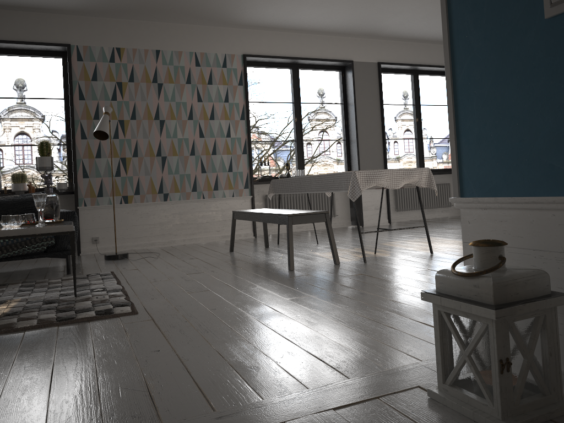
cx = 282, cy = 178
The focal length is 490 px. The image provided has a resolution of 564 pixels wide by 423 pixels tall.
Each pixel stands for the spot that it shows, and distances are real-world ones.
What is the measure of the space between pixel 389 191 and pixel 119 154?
13.6 ft

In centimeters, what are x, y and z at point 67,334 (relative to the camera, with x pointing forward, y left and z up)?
(245, 108, -79)

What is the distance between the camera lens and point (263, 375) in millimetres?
1753

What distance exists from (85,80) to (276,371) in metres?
5.36

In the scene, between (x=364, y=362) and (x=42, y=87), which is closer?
(x=364, y=362)

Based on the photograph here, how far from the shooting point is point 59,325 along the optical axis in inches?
104

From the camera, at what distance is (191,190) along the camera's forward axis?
661cm

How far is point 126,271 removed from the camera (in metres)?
4.46

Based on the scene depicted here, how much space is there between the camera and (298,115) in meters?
7.52

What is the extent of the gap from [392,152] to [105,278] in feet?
141

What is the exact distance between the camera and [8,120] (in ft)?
109

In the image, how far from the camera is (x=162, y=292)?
11.1ft

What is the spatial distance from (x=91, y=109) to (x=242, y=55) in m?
2.21

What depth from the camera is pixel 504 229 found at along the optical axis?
1.64m

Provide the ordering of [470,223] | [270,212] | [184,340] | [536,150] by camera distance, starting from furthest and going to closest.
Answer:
[270,212] > [184,340] > [470,223] > [536,150]

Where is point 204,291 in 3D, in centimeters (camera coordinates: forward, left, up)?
(334, 53, -77)

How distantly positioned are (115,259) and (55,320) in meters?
2.71

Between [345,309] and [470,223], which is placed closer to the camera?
[470,223]

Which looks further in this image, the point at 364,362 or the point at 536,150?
the point at 364,362

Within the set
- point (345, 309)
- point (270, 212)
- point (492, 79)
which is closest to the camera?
point (492, 79)

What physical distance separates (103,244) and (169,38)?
286cm

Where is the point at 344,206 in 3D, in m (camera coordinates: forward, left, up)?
(7.87, -1.01, -0.45)

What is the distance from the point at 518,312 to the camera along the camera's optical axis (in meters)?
1.28
